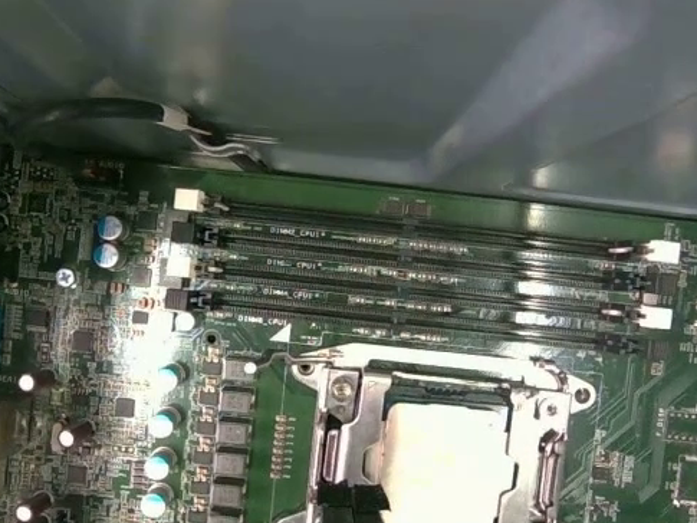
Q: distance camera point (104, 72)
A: 12.1 cm.
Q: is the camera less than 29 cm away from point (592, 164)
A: Yes.
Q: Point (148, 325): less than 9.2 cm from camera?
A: No.
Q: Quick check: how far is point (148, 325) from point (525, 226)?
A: 13.2 cm.
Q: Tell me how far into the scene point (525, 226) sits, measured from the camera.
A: 19.7 cm.
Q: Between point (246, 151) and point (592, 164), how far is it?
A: 9.7 cm.
